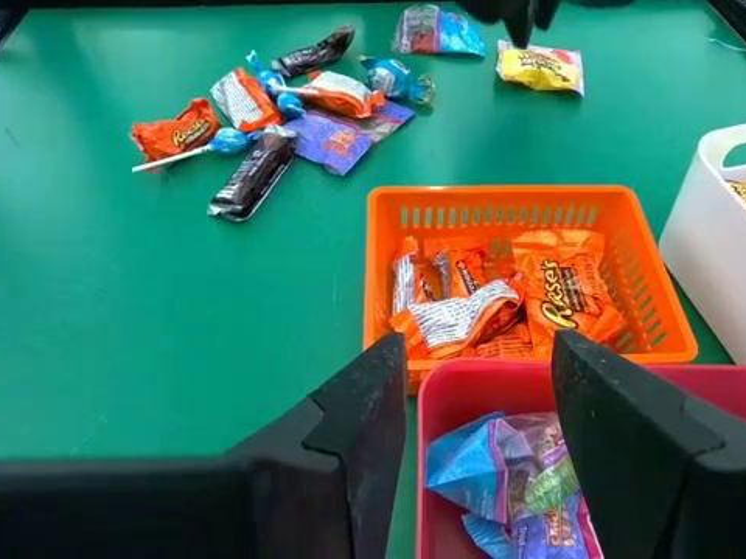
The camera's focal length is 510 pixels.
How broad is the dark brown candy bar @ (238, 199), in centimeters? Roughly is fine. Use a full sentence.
For the dark brown candy bar @ (238, 199), the width is 3 centimeters.

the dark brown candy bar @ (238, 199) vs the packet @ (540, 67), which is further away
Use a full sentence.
Looking at the dark brown candy bar @ (238, 199) and the packet @ (540, 67), the one further back is the packet.

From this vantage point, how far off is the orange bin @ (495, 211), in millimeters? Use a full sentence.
The distance from the camera to the orange bin @ (495, 211) is 295 millimeters.

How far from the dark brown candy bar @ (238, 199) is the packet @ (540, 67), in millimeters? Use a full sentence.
Measured point to point, the packet @ (540, 67) and the dark brown candy bar @ (238, 199) are 283 millimeters apart.

